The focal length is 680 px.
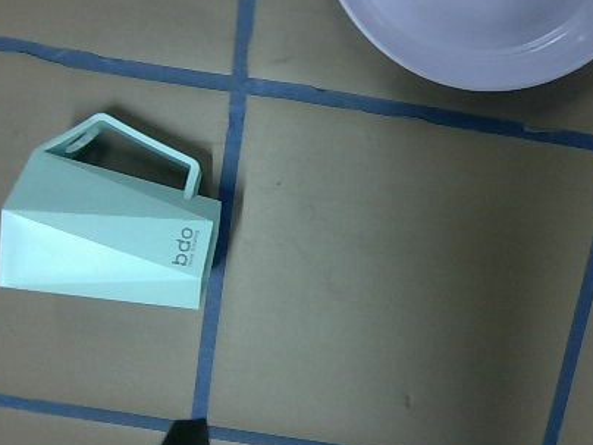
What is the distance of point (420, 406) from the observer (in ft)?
1.530

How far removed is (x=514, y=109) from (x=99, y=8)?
257 mm

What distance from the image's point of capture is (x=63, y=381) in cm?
48.1

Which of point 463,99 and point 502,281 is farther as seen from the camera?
point 502,281

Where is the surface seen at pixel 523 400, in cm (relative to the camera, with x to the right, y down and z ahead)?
(15.5, 12.1, 45.9)

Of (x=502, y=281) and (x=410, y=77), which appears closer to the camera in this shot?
(x=410, y=77)

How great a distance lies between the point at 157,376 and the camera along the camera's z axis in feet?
1.560

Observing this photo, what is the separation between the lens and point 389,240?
1.429 feet

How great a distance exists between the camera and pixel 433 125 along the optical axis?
41.3 centimetres

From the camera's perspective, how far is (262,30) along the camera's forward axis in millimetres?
405

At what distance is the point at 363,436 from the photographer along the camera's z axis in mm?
476

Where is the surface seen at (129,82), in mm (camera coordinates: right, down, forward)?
(-101, -85, 421)

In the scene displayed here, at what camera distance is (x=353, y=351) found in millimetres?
459

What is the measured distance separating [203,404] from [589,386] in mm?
263

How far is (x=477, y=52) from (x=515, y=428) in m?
0.258

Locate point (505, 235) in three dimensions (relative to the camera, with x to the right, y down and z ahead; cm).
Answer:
(13.4, 0.9, 42.8)

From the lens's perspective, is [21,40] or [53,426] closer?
[21,40]

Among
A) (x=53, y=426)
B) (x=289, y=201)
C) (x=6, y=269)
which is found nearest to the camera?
(x=6, y=269)

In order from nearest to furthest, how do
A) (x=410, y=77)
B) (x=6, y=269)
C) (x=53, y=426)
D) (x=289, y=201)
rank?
(x=6, y=269)
(x=410, y=77)
(x=289, y=201)
(x=53, y=426)

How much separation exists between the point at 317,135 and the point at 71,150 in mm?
148

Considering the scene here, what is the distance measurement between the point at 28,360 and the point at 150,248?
0.159m

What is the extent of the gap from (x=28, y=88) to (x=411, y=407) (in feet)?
1.053

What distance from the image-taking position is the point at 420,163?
420mm
